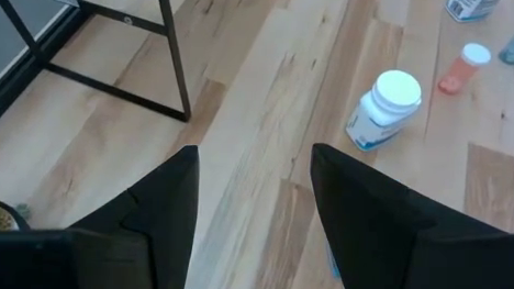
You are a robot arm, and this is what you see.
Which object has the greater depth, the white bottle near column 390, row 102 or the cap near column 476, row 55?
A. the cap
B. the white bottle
A.
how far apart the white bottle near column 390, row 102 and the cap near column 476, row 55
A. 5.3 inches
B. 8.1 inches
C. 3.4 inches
A.
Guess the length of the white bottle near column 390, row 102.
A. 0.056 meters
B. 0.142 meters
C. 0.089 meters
C.
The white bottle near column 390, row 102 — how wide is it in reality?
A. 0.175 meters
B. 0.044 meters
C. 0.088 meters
B.
